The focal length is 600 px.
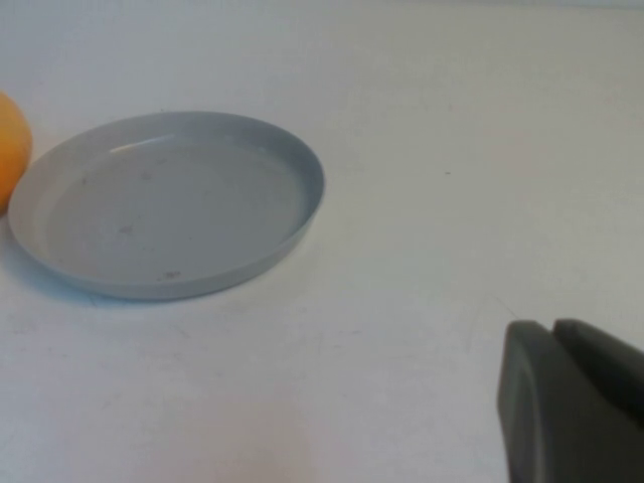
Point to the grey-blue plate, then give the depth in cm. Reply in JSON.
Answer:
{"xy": [172, 201], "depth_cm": 39.0}

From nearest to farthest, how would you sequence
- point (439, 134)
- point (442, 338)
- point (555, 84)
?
point (442, 338) → point (439, 134) → point (555, 84)

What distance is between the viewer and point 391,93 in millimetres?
526

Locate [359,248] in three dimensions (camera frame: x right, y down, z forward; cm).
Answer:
(2.8, 0.0, 37.0)

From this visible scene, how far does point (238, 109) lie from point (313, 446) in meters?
0.304

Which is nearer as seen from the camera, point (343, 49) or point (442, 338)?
point (442, 338)

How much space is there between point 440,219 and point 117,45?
0.353m

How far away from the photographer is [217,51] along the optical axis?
0.566 metres

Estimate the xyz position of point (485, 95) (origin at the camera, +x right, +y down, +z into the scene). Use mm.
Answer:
(151, -134, 534)

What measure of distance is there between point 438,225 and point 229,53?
28.7 cm

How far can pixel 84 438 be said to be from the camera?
266mm

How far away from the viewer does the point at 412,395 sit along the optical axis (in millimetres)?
291

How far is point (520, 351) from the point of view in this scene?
10.8 cm

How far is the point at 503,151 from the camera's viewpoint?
18.27 inches

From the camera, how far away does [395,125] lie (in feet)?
1.591

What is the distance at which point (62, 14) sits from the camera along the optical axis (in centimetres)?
60.4

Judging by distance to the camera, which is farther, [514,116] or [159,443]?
[514,116]

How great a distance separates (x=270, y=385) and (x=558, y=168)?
0.938 feet
